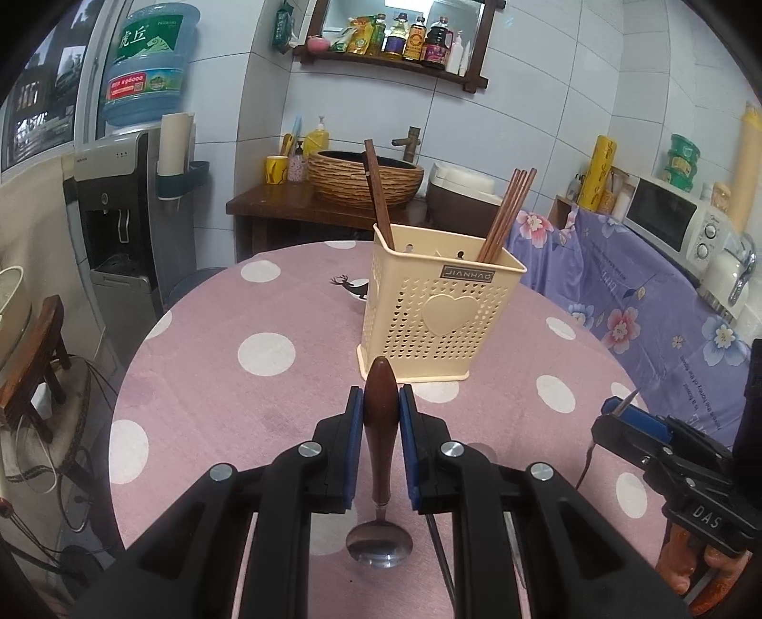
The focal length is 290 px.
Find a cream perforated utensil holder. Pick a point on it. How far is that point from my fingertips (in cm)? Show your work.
Where the fingertips would meet: at (381, 395), depth ≈ 13.1 cm
Cream perforated utensil holder: at (435, 304), depth ≈ 25.8 cm
Forward = object depth - fingertip depth = 25.8 - 13.1 = 12.7 cm
Right of the fingertips ≈ 4.8 cm
Down from the fingertips ≈ -4.9 cm
Straight-line distance = √(forward² + right² + down²) = √(12.7² + 4.8² + (-4.9)²) = 14.4 cm
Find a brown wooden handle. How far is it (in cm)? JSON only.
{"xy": [382, 396], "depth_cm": 11.9}
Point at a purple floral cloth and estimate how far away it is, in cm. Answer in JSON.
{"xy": [596, 284], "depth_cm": 84.4}
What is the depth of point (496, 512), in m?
0.05
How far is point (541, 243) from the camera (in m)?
0.78
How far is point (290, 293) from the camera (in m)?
0.42
